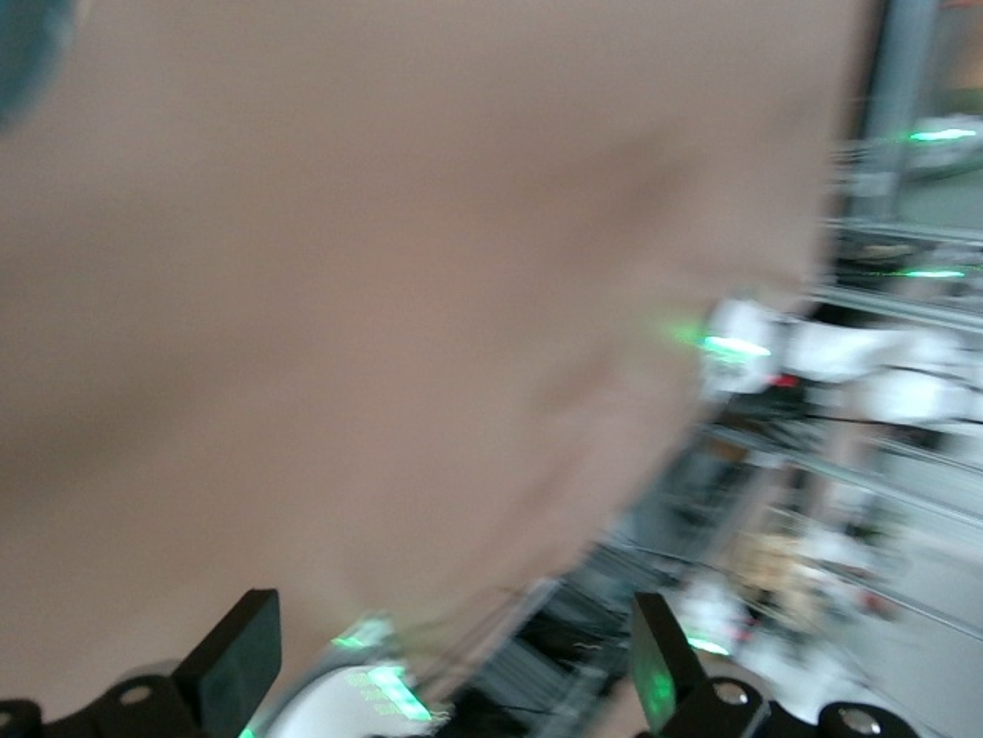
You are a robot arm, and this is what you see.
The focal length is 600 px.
end effector to the cup seen at (28, 53) axial = 0.185 m
the cup seen at (28, 53) left/right of gripper = Left
